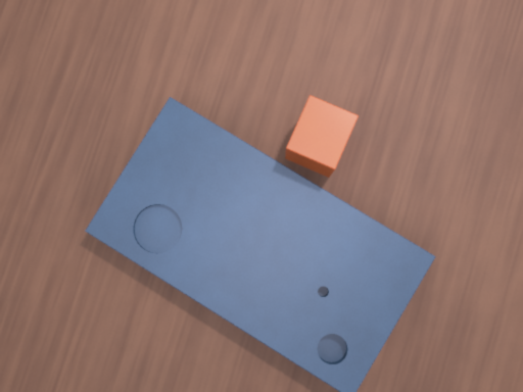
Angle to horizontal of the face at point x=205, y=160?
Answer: 0°
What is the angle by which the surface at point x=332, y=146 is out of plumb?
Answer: 90°
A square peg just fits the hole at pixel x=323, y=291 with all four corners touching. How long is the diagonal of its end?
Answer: 0.007 meters
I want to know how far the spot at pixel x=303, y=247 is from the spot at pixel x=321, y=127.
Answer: 0.081 meters
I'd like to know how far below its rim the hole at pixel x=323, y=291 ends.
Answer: 0.008 meters
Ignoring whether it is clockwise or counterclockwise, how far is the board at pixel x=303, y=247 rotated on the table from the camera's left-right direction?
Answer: 32°
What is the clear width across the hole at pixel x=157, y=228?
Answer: 0.034 meters
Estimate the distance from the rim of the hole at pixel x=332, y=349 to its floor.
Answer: 0.008 meters
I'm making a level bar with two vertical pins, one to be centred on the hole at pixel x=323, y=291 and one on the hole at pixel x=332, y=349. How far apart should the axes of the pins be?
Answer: 0.038 meters
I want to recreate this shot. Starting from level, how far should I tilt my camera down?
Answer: 85°
